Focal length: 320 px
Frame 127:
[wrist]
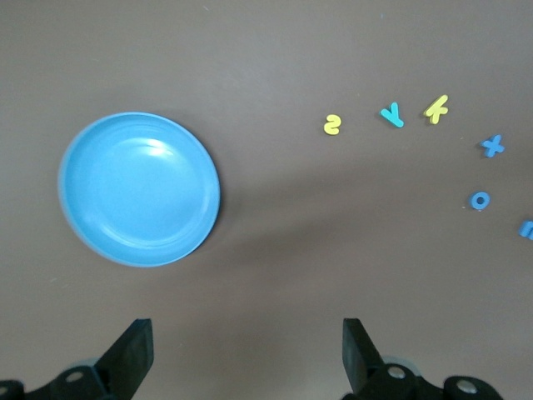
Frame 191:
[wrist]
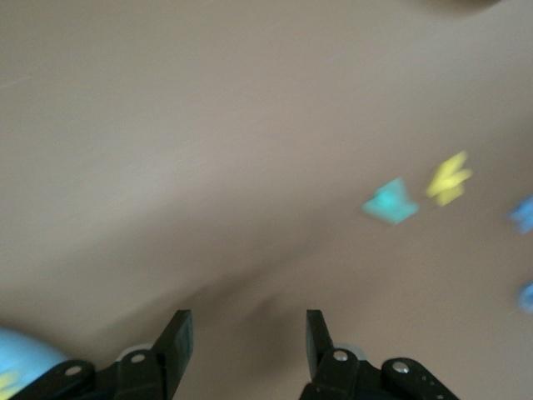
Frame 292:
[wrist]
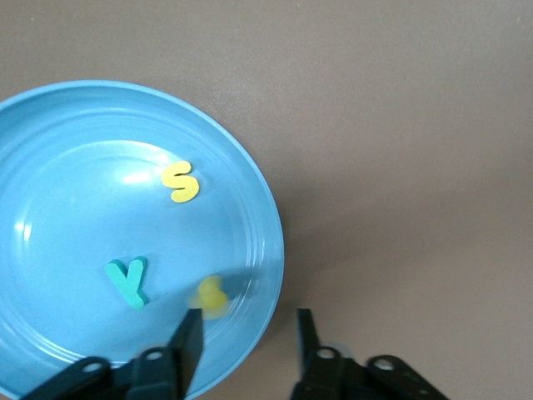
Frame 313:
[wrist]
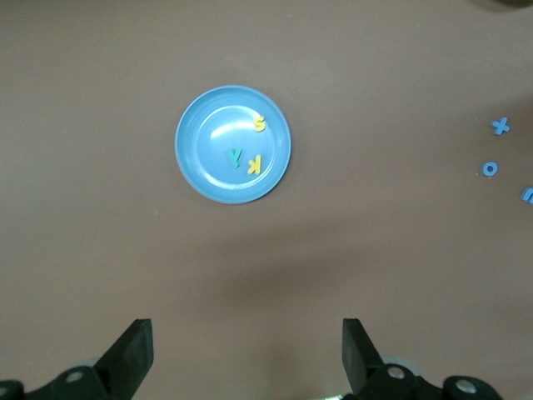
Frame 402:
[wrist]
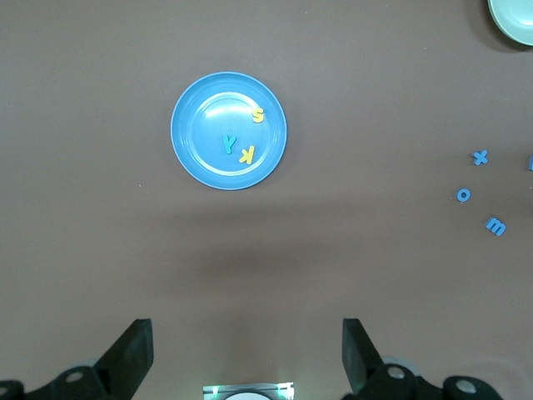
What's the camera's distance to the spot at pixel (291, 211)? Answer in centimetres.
61.0
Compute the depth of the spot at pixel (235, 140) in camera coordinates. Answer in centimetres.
57.0
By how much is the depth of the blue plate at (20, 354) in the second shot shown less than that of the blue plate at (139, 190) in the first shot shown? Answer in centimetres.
23.8
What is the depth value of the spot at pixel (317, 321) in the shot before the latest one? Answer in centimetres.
62.4
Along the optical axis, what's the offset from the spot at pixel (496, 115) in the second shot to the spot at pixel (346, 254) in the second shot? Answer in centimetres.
-3.8
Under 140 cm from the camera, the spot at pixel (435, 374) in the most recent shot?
Yes
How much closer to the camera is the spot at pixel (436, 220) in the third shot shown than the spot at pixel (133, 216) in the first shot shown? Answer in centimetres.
19.9
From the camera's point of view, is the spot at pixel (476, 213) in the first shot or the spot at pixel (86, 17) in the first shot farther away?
spot at pixel (476, 213) in the first shot
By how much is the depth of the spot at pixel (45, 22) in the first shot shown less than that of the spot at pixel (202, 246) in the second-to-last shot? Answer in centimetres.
22.1
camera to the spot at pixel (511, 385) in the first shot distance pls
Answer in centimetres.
51.5
